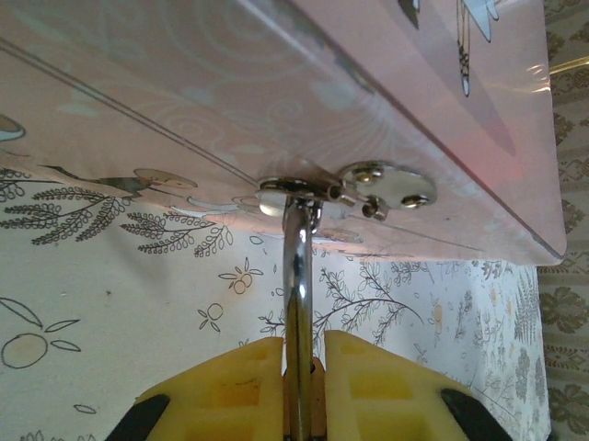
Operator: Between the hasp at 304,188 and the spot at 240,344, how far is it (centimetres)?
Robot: 7.9 cm.
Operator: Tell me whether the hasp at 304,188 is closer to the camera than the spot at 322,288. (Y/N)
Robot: Y.
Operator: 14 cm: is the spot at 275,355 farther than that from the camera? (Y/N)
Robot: N.
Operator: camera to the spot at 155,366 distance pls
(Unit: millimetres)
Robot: 104 mm.
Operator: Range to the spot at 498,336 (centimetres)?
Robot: 35.1 cm.
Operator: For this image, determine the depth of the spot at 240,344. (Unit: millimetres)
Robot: 127 mm.
